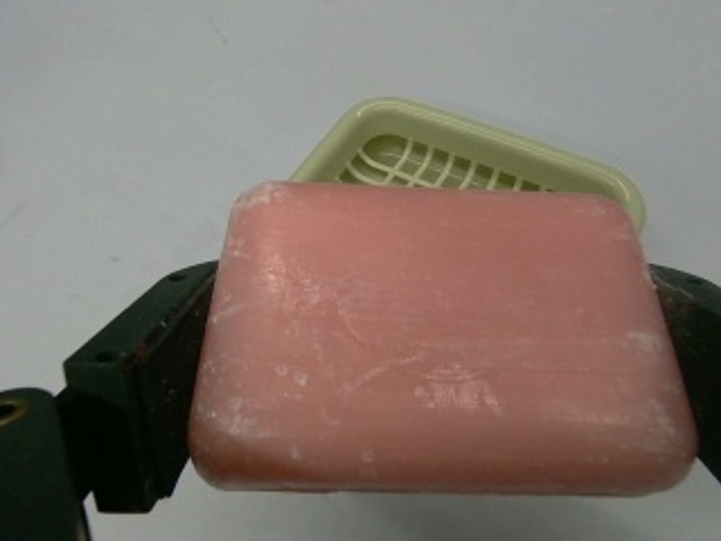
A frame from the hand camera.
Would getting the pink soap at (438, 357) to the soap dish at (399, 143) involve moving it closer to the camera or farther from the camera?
farther
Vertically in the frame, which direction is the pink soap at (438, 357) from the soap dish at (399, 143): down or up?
down
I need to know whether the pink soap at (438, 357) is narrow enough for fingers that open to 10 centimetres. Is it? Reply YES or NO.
YES
